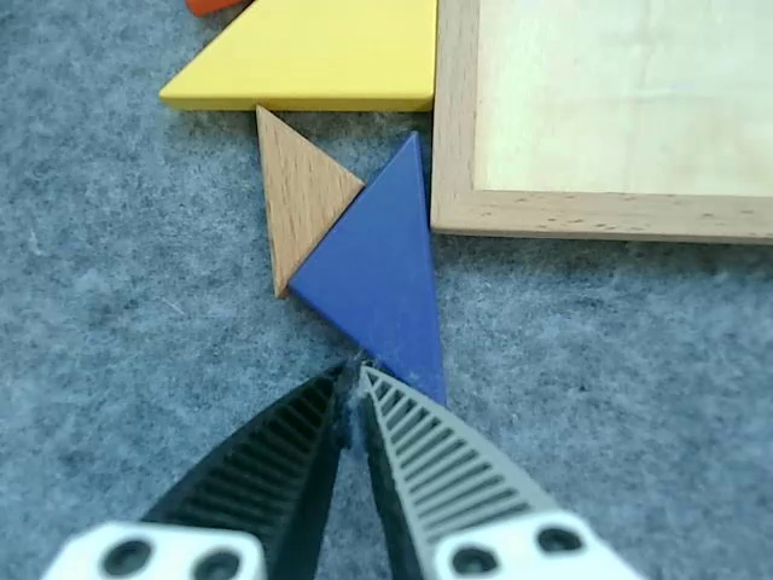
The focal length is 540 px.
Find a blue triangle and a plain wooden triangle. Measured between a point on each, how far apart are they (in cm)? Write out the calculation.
Blue triangle: pixel (366, 277), depth ≈ 12.7 cm
Plain wooden triangle: pixel (309, 190), depth ≈ 13.0 cm
Offset across the image ≈ 2.5 cm
Depth offset = 13.0 - 12.7 = 0.3 cm
Distance = √(offset across the image² + depth offset²) = √(2.5² + 0.3²) = 2.5 cm
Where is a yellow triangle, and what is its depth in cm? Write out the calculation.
Position in the image: (307, 54)
Opposite edges: (197, 55), (434, 55)
Size in pixels = 434 - 197 = 237 px
Actual size ≈ 5.8 cm
Depth = focal length · actual size / size in pixels = 540 · 5.8 / 237 = 13.2 cm
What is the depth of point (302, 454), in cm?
9.8
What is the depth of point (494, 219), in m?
0.124
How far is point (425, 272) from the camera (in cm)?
12.6
